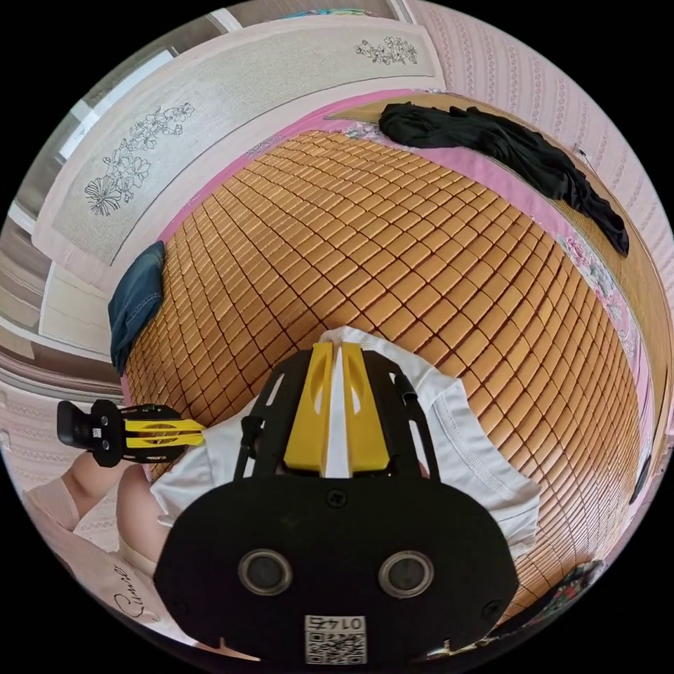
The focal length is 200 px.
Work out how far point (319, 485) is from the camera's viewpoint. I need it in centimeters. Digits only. 4.6
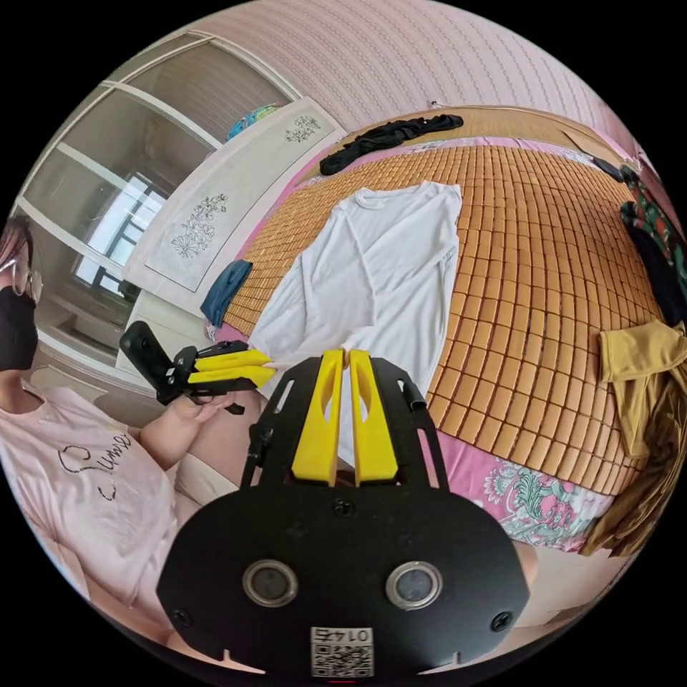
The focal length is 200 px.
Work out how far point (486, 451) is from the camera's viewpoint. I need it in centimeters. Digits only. 17.1
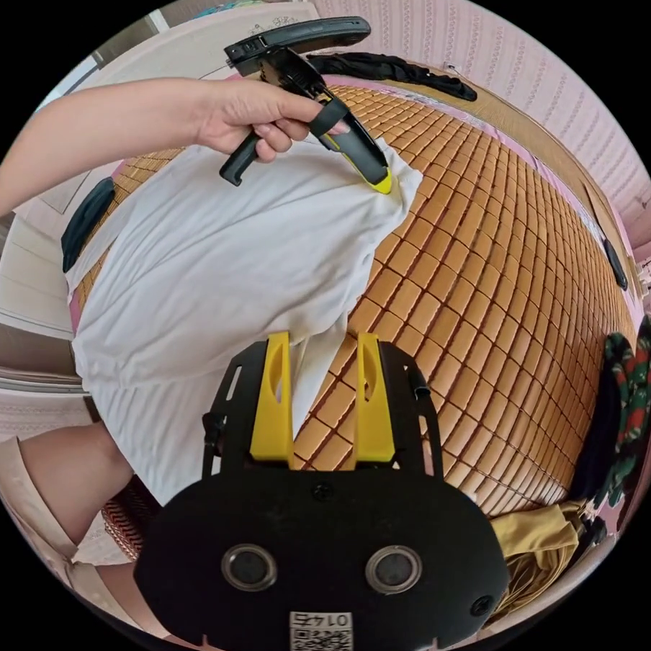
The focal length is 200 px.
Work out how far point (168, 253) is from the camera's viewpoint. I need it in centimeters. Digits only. 20.0
